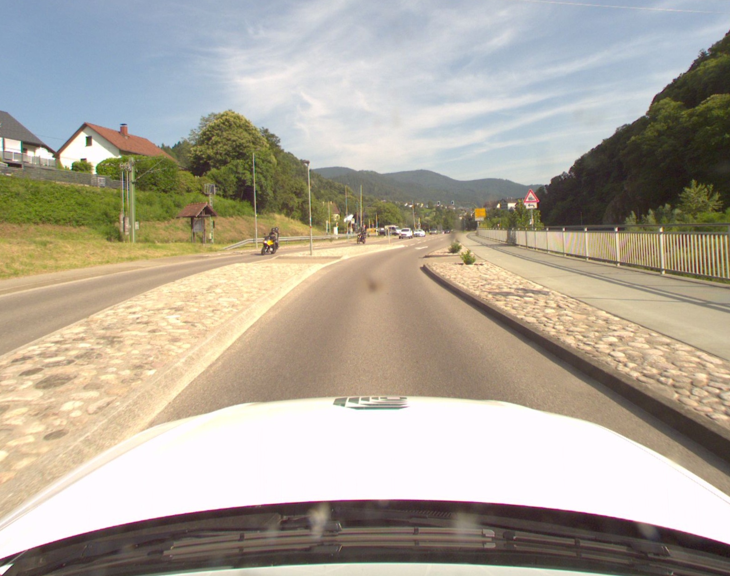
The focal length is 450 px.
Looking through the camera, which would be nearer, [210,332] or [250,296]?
[210,332]

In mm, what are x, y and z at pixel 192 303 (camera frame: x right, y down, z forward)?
(-3131, 245, 8315)

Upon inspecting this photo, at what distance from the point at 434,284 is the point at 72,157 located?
2467 inches

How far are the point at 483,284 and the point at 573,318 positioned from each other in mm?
4343

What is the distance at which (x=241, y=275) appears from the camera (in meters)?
14.2

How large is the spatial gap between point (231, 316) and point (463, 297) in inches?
200

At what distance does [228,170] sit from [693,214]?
77582 millimetres

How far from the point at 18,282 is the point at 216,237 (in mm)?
40389

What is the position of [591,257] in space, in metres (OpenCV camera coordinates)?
(7.70, -1.06, 15.29)

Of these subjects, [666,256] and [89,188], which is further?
[89,188]

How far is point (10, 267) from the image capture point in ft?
53.1

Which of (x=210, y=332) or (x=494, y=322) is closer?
(x=210, y=332)

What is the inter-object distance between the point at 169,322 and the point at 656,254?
36.5ft

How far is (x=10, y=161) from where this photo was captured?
149 ft

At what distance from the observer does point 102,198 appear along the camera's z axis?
45.1 meters

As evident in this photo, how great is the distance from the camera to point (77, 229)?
125ft

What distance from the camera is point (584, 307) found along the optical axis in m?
7.39

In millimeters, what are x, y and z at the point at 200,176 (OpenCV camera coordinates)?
(-26238, -17662, 70470)

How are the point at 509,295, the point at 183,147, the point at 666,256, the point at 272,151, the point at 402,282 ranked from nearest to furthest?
the point at 509,295, the point at 666,256, the point at 402,282, the point at 183,147, the point at 272,151

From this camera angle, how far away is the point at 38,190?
132 ft

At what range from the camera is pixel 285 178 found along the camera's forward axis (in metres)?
77.6

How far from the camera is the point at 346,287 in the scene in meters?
12.3

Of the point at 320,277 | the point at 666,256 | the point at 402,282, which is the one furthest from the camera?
the point at 320,277
